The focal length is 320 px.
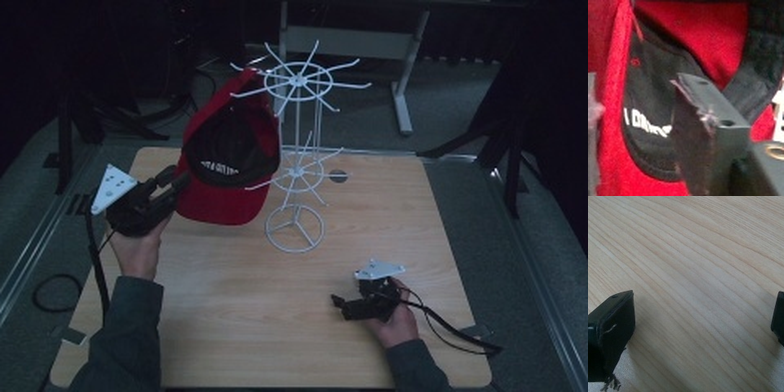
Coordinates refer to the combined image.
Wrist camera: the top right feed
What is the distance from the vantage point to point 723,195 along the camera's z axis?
8.6 centimetres

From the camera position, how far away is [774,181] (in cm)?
6.9

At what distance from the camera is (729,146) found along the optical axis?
0.082 metres

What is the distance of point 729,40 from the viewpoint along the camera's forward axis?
0.732 ft

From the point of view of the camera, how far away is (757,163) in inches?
2.94

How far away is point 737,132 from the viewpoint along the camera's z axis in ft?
0.268

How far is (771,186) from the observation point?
0.224 feet
